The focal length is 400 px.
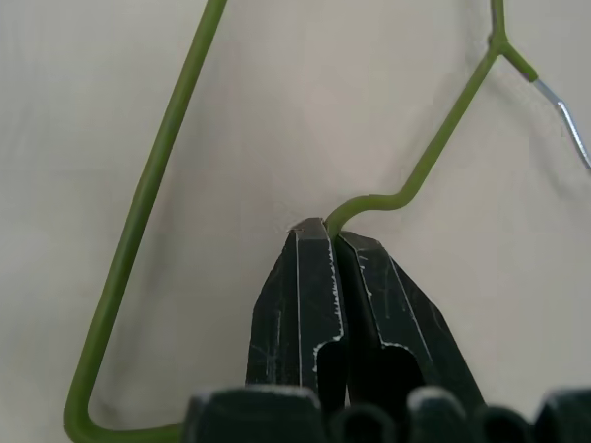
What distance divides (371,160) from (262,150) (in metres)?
0.036

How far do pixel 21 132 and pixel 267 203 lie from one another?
0.217 ft

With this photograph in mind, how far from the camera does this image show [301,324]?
0.198 feet

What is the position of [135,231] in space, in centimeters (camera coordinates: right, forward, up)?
(-3.9, 9.6, -0.2)

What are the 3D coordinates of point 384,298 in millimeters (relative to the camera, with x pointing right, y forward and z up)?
(15, 66, -13)

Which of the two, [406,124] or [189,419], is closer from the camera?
[189,419]

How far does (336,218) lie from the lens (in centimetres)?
11.6

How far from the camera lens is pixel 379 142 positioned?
5.07 inches

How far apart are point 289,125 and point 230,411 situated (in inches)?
3.42

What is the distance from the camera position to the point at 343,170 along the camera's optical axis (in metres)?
0.123

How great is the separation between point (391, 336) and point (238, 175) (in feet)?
0.219

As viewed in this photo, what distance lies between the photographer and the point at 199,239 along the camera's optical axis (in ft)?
0.346

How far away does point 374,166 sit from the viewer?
0.417 ft

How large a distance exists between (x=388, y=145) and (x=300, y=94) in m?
0.033

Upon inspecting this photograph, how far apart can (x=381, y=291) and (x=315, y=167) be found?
6.1 centimetres

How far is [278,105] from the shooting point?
11.7 cm

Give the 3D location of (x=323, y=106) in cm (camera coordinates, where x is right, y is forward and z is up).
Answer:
(0.9, 12.4, 3.6)

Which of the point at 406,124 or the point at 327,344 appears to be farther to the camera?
the point at 406,124

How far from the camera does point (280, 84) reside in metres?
0.118

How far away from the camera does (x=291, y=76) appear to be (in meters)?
0.120
